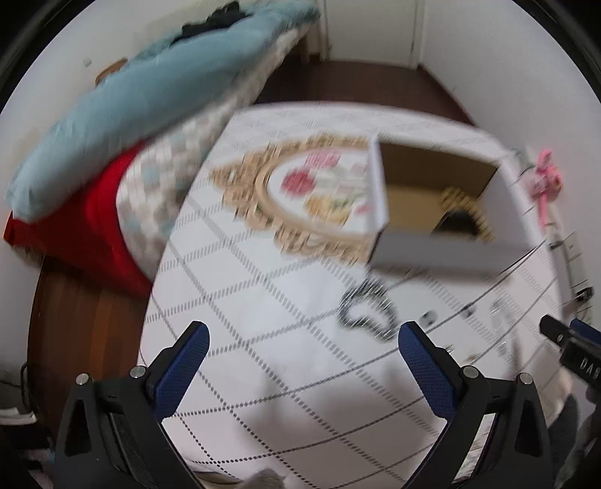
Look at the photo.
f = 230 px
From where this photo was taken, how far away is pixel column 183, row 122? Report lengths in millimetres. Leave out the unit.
358

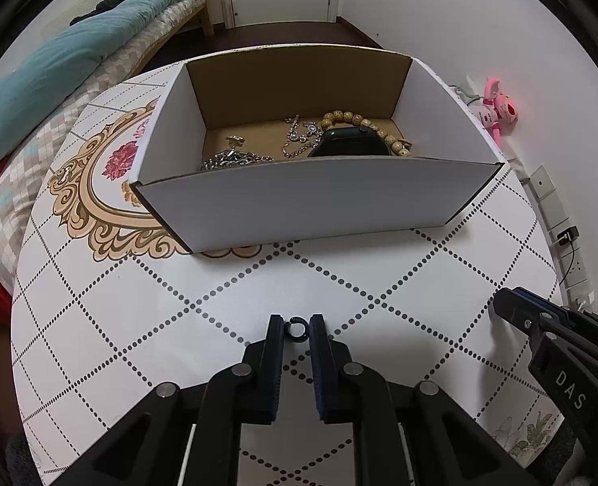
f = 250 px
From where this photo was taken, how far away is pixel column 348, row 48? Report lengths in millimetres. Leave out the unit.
138

